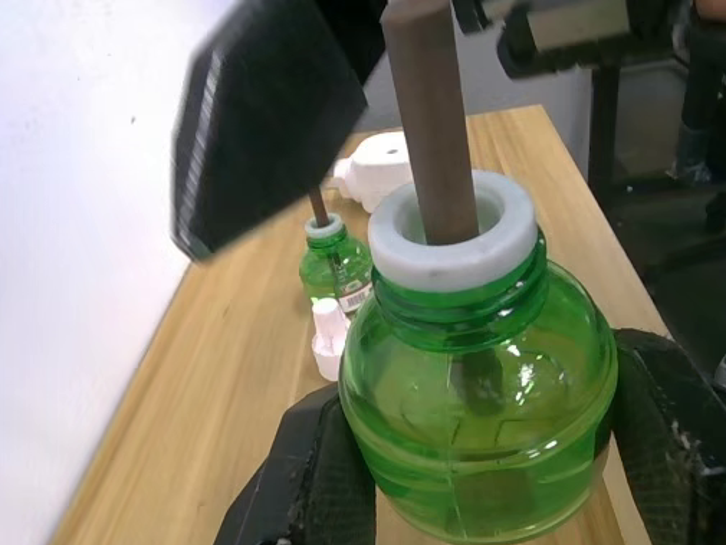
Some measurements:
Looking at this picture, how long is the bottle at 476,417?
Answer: around 57 millimeters
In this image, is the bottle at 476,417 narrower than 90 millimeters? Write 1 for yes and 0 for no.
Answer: 1
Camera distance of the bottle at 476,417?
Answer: Estimated at 76 millimeters.
